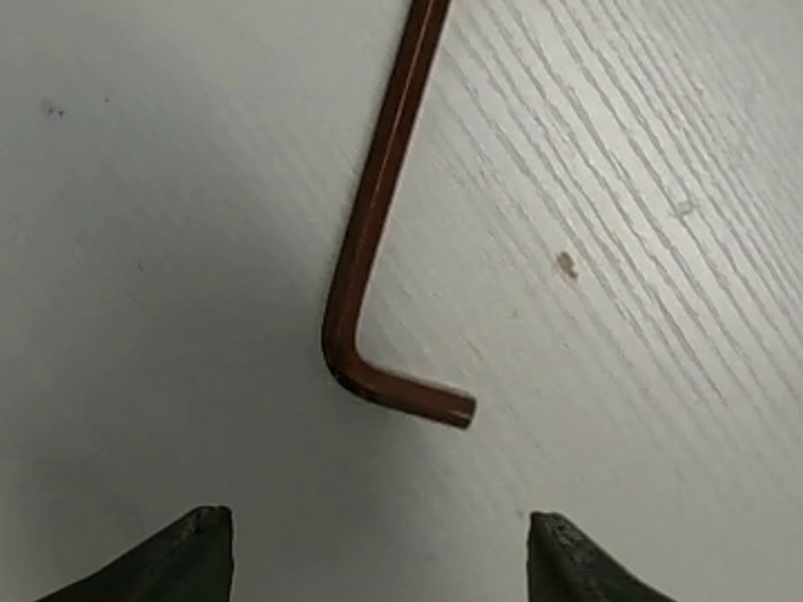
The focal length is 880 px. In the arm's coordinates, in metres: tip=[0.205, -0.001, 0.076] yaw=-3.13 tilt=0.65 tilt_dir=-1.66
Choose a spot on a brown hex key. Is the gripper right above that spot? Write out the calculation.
Brown hex key: at (366, 380)
Spot straight below the gripper: (367, 435)
Gap right in the picture ≈ 0.000 m
Gap up in the picture ≈ 0.015 m
Picture right, in the arm's axes = (cos(yaw), sin(yaw)) = (cos(-3.13), sin(-3.13)) = (-1.000, -0.012)
Picture up, in the arm's axes = (-sin(yaw), cos(yaw)) = (0.012, -1.000)
Move = gap right × picture right + gap up × picture up = 0.000 × (-1.000, -0.012) + 0.015 × (0.012, -1.000) = (0.000, -0.015) m
New position = tip + move = (0.205, -0.001) + (0.000, -0.015) = (0.205, -0.016) m
Length of the move = √(0.000² + (-0.015)²) = 0.015 m
Lined up (within 0.02 m)? 0.015 < 0.02, so yes
